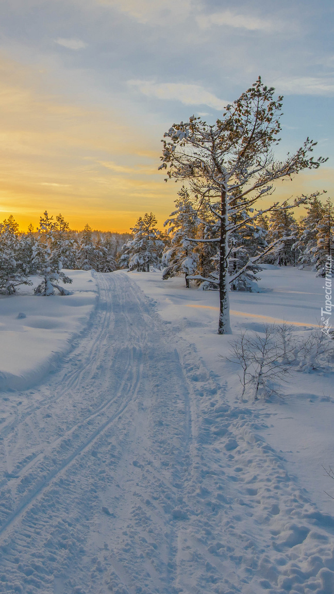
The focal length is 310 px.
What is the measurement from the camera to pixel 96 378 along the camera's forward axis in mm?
7812

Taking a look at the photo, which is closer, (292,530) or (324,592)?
(324,592)

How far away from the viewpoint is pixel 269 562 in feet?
10.3

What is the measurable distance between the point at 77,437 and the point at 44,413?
1.15 metres

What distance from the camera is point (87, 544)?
331cm

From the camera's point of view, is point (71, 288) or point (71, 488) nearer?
point (71, 488)

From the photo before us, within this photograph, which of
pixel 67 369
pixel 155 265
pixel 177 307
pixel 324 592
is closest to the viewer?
pixel 324 592

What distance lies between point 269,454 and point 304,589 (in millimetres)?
1980

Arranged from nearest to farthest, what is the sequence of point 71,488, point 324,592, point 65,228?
point 324,592 → point 71,488 → point 65,228

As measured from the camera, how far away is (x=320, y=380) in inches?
279

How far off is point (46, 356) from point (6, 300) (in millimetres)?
12074

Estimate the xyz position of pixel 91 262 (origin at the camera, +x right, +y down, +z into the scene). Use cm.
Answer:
(-1478, -681, 6159)

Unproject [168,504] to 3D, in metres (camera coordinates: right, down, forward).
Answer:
(0.02, 2.57, 3.90)

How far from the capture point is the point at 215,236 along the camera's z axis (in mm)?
26828

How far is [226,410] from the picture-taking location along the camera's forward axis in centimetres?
627

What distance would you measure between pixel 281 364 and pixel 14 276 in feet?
63.7

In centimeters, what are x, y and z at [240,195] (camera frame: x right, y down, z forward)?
(251, -347, 1073)

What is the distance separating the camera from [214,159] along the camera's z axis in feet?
34.2

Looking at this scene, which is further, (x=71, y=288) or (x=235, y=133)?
(x=71, y=288)

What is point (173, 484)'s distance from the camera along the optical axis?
423 centimetres

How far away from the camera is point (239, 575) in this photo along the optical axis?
3.03 metres

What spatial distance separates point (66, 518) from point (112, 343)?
7443mm

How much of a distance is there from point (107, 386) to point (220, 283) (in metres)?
5.95
